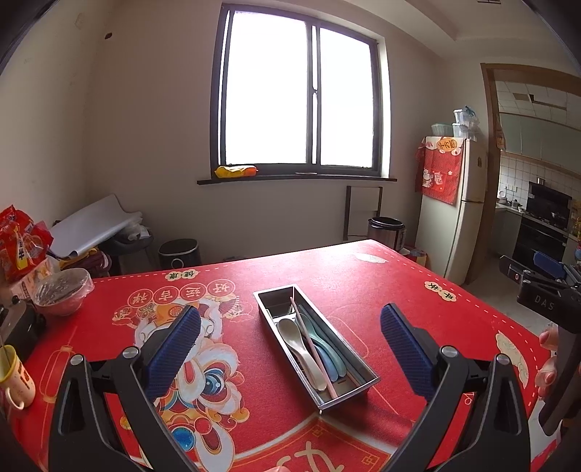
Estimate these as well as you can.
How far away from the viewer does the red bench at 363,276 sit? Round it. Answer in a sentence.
The red bench at 363,276 appears at a camera distance of 0.59m.
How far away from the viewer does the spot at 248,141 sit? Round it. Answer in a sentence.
The spot at 248,141 appears at a camera distance of 1.35m.
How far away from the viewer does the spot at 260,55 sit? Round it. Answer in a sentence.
The spot at 260,55 appears at a camera distance of 1.14m.
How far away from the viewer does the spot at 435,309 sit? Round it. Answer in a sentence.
The spot at 435,309 appears at a camera distance of 0.43m.
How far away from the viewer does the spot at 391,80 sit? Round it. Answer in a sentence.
The spot at 391,80 appears at a camera distance of 1.42m.
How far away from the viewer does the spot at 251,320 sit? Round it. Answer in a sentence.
The spot at 251,320 appears at a camera distance of 0.42m.
